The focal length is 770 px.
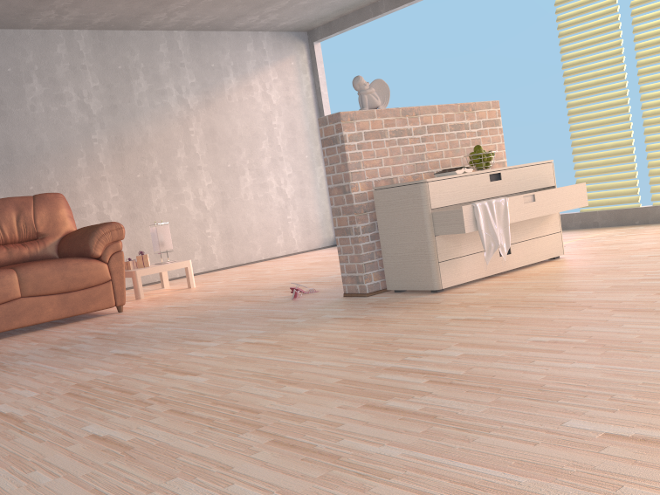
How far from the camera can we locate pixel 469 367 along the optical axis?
2.47 m

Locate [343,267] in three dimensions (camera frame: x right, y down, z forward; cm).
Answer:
(8, 12, 456)

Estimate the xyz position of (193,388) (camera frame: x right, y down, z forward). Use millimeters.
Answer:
(-489, 506, 2743)

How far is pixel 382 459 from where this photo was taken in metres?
1.75

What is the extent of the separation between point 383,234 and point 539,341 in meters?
1.81

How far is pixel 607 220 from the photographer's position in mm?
6418

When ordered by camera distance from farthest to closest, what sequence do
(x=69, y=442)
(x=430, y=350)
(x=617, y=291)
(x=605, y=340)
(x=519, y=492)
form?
(x=617, y=291), (x=430, y=350), (x=605, y=340), (x=69, y=442), (x=519, y=492)

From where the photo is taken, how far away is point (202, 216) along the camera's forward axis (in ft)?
26.1

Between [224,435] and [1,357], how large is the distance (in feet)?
8.45

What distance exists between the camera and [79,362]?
3.65 m

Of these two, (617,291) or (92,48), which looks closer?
(617,291)

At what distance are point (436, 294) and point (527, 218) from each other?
690 millimetres

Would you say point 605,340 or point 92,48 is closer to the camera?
point 605,340

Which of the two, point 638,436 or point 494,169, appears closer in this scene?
point 638,436

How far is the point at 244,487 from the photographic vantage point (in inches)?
66.9

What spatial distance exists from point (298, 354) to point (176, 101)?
530cm

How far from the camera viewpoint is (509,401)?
206 cm

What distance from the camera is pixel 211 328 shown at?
4.11 metres

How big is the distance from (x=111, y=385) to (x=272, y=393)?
0.84 m

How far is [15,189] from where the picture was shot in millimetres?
6762

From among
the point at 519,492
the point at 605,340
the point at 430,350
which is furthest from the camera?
the point at 430,350

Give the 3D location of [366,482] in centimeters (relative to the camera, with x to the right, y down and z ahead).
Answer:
(8, 50, 163)

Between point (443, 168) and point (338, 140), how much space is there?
82cm
